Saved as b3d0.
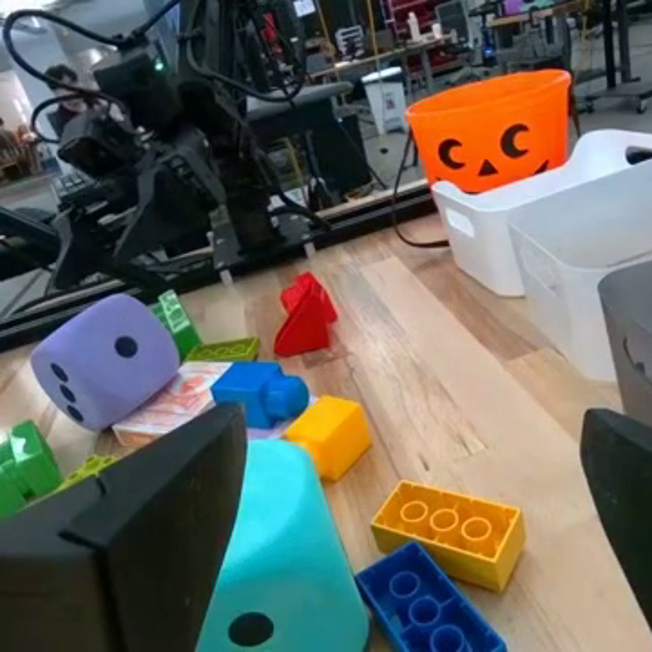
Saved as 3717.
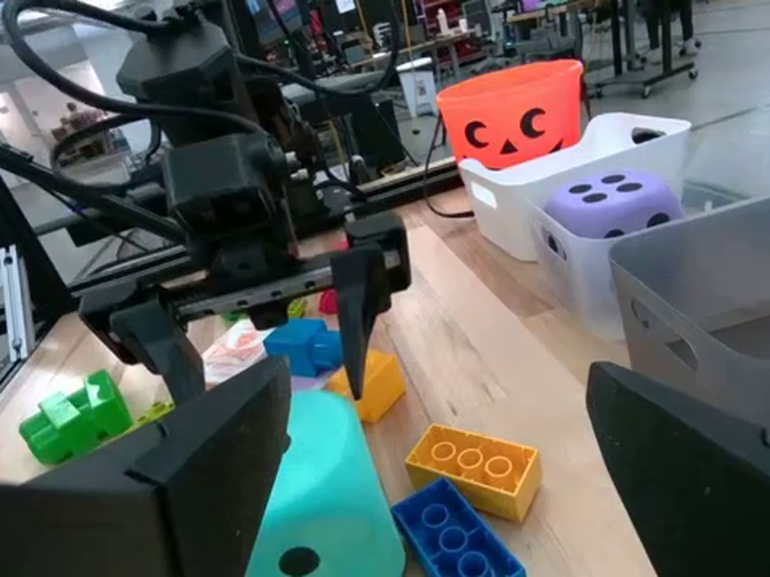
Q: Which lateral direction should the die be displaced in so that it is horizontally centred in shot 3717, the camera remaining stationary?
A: left
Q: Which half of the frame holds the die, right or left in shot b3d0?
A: left
